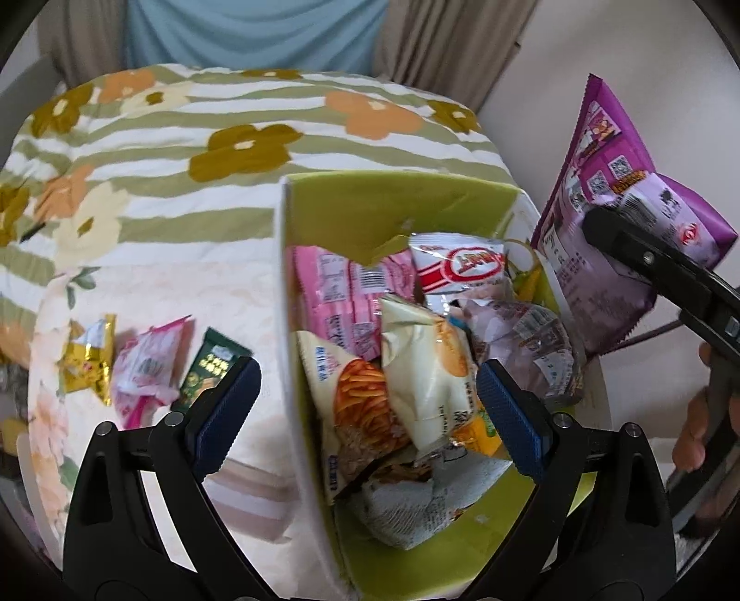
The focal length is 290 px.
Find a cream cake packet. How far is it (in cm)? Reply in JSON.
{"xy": [430, 370], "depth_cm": 16.7}
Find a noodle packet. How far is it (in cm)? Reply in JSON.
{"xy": [360, 407], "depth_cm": 18.0}
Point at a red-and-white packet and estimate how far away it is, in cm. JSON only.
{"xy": [462, 268], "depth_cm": 24.9}
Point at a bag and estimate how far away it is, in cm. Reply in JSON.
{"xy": [601, 259], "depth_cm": 10.8}
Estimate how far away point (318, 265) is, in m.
0.23
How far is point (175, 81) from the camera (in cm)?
65.1
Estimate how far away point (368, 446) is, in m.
0.17
